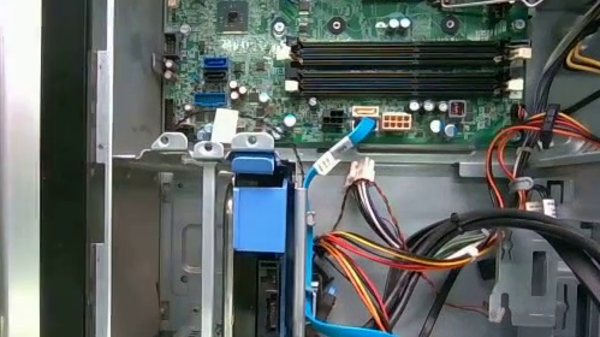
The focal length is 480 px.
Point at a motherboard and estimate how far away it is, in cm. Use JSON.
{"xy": [310, 24], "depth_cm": 32.9}
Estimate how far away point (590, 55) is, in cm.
31.9
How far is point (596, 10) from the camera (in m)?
0.295
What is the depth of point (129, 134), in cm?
28.7
